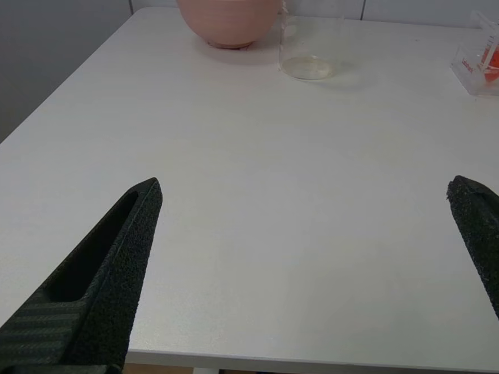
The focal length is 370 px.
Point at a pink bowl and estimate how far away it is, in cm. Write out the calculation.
Pixel: (230, 21)
Edges: (187, 24), (272, 24)
Span in pixels = 272 − 187 = 85 px
Physical span ≈ 11.3 cm
Depth = focal length × physical span / span in pixels = 370 × 11.3 / 85 = 49.2 cm
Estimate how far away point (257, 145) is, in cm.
35.4
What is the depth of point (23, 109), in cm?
80.7
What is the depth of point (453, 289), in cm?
24.8
